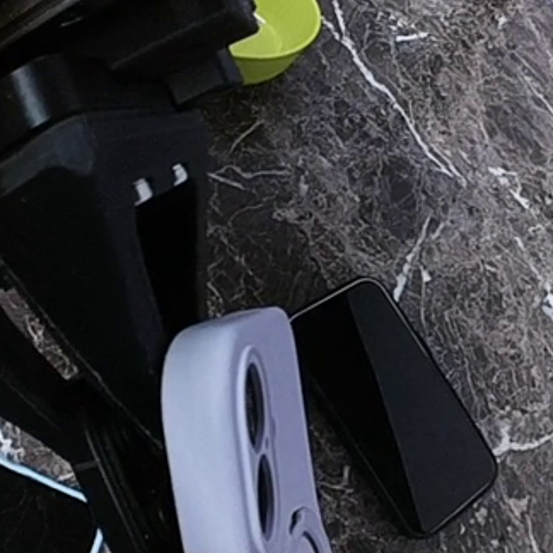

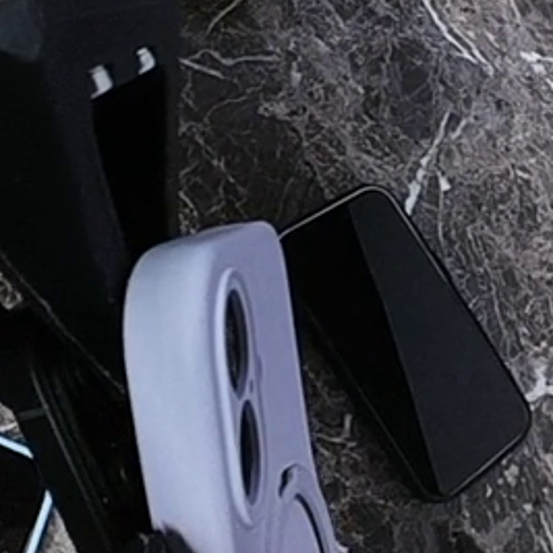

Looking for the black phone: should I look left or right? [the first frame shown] Right
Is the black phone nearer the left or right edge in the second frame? Right
